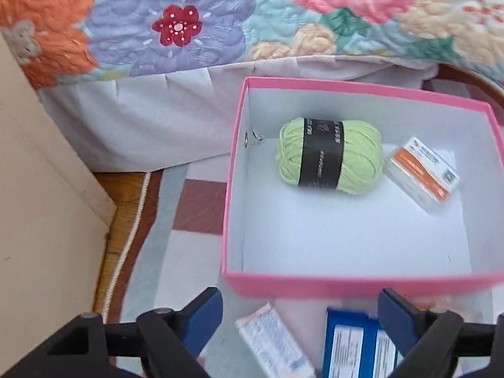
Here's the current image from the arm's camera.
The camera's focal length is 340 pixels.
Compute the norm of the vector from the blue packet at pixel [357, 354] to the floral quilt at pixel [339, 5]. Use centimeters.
Approx. 36 centimeters

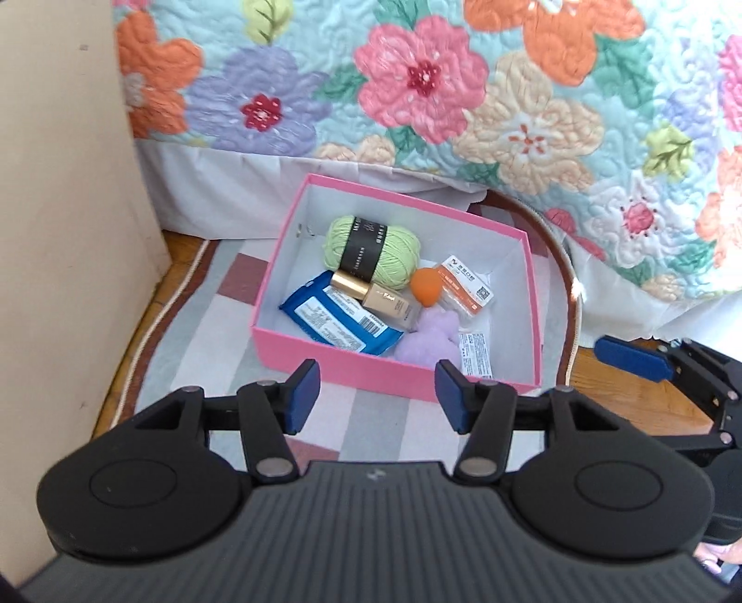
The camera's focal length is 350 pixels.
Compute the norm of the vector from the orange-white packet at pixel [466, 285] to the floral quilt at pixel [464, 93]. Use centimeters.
Approx. 24 centimeters

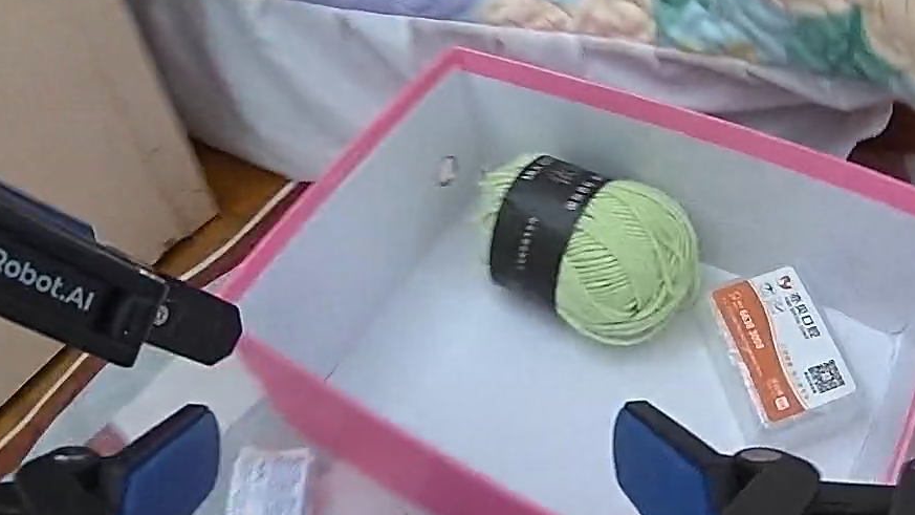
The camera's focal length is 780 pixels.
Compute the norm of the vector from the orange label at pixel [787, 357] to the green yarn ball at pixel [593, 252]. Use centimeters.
Approx. 11 centimeters

